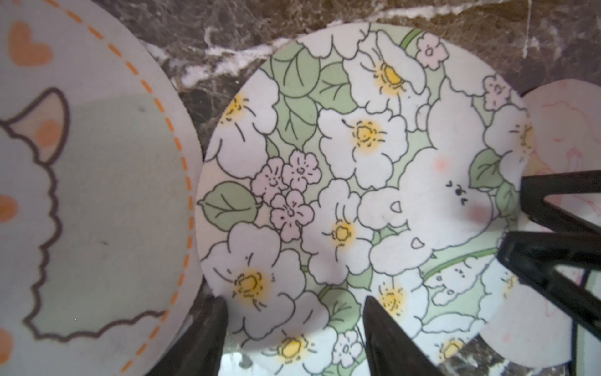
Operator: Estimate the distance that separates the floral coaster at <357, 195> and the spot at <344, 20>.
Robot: About 77mm, straight-line.
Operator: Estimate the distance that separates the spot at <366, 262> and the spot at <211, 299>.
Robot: About 77mm, straight-line.
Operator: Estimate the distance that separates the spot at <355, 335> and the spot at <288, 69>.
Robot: About 129mm, straight-line.
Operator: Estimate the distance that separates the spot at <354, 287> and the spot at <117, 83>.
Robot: About 134mm, straight-line.
